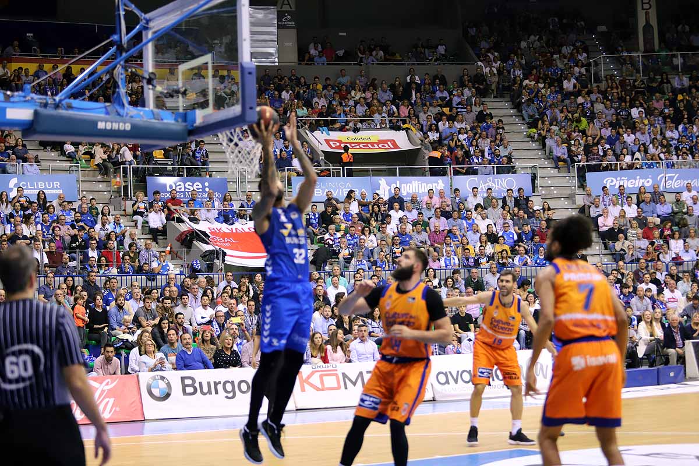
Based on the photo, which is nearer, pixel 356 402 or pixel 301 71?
pixel 356 402

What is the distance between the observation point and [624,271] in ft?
70.6

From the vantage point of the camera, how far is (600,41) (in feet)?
118

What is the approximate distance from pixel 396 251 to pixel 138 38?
12.6m

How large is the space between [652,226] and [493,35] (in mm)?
14013

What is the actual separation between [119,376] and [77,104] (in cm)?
754

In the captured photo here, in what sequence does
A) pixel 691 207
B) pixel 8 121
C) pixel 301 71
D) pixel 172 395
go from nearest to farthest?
pixel 8 121 → pixel 172 395 → pixel 691 207 → pixel 301 71

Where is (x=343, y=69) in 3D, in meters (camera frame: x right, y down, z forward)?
(-0.22, -6.00, 31.27)

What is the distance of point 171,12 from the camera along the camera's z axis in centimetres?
859

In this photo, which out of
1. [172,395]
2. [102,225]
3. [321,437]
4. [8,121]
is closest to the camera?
[8,121]

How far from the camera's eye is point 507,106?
31.1 m

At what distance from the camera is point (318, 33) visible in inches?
1352

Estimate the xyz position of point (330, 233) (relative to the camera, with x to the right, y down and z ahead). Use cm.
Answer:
(-46, 2, 2092)

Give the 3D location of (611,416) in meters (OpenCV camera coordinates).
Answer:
(1.85, 1.30, 6.01)

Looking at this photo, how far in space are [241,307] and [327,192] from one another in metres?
6.62

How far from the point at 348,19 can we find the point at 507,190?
14.6 meters

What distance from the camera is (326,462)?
944 cm

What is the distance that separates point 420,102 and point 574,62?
23.8 ft

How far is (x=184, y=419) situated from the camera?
14.5 metres

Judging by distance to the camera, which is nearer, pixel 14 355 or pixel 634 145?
pixel 14 355

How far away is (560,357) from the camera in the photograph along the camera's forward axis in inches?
241

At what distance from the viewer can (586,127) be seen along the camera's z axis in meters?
29.0

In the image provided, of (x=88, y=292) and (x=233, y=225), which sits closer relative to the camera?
(x=88, y=292)
